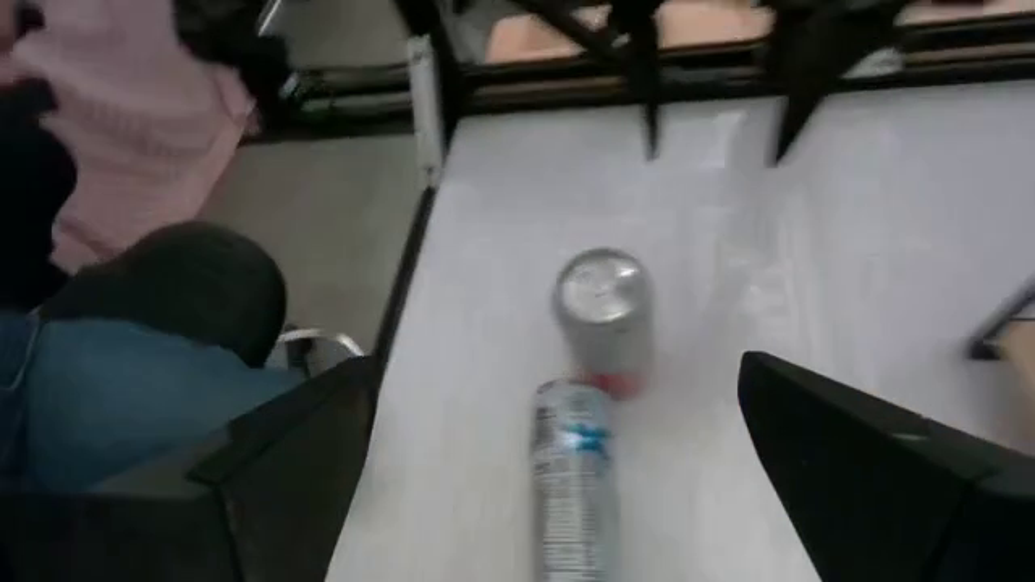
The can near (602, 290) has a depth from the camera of 32.8 cm.
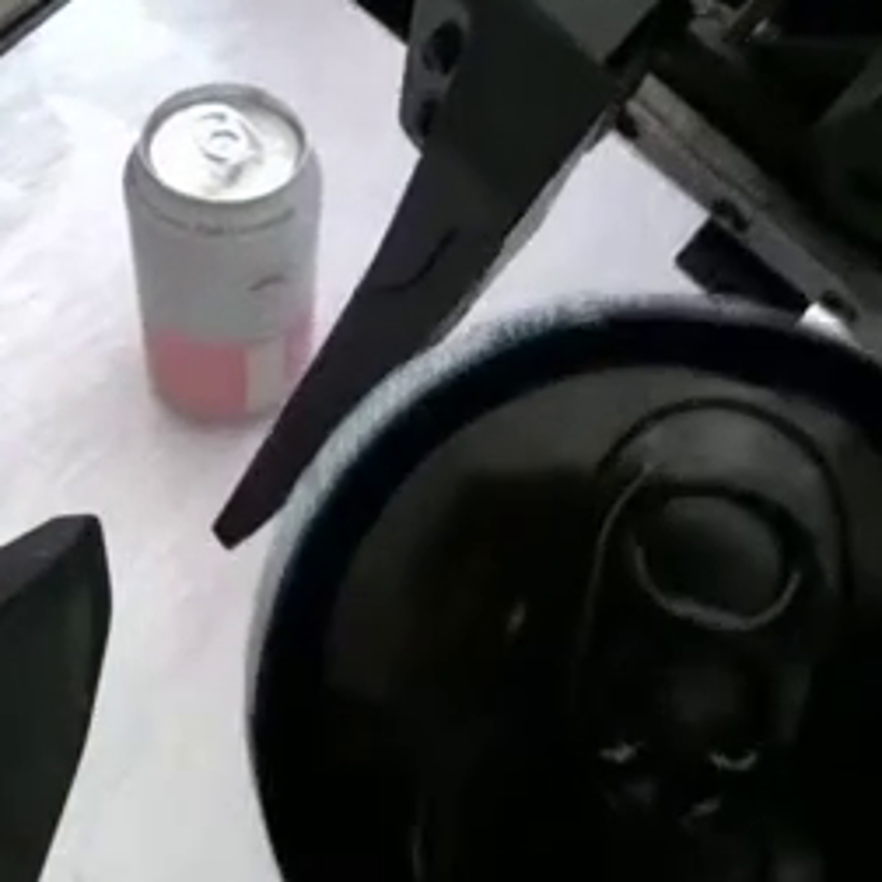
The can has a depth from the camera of 36.3 cm.
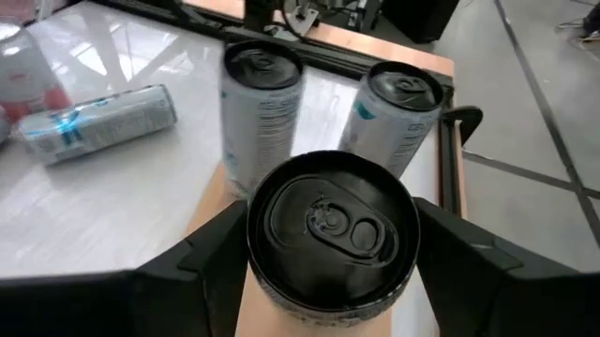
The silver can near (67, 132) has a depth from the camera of 33.2 cm.
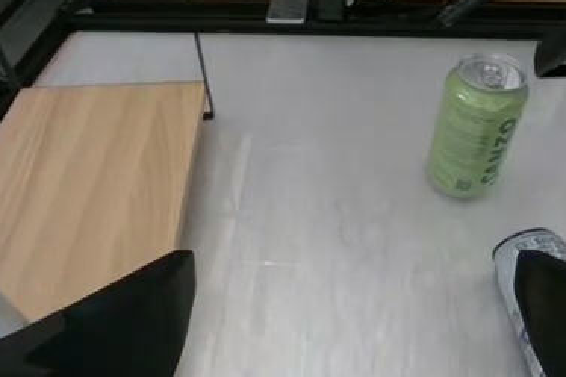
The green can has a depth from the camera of 37.1 cm.
